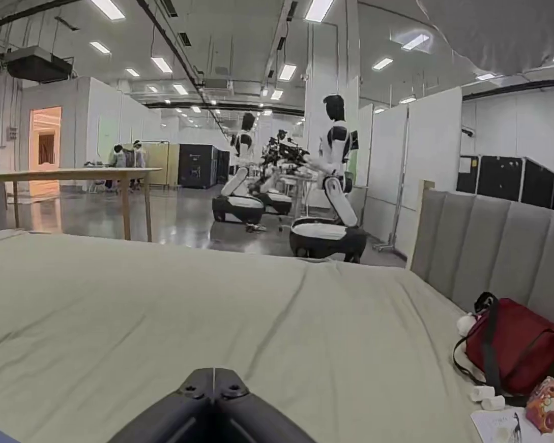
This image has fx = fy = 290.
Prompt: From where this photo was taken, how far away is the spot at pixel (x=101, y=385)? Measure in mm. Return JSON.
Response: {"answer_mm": 325}

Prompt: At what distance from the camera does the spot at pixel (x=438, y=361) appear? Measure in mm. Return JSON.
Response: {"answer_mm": 517}

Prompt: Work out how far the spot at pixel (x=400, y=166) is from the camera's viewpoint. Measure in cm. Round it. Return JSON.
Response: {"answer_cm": 335}

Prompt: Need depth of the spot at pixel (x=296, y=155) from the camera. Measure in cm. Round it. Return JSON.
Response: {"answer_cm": 245}

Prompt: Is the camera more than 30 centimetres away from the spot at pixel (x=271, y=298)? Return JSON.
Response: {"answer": true}

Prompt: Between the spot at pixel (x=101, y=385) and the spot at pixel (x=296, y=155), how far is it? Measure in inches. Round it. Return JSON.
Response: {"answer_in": 91}

